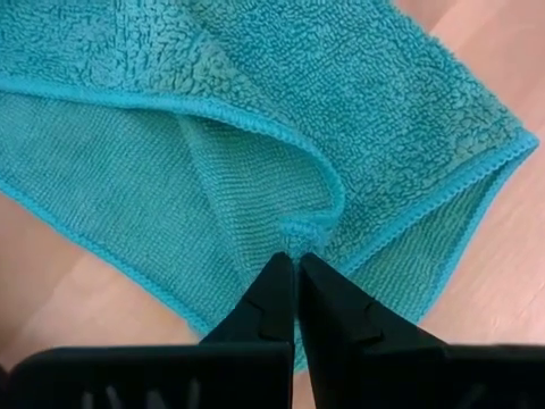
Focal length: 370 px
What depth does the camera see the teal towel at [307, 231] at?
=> 12.7 cm
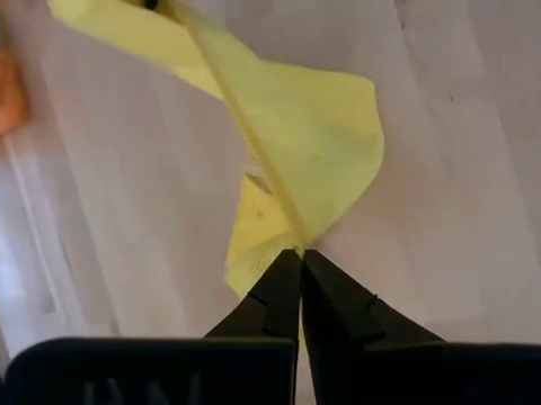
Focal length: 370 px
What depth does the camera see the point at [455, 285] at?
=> 30.1 cm
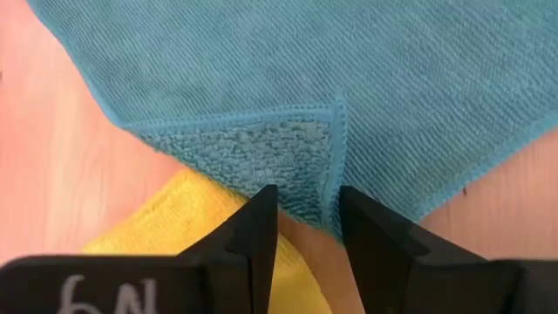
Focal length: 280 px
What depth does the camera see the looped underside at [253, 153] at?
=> 12.2 cm
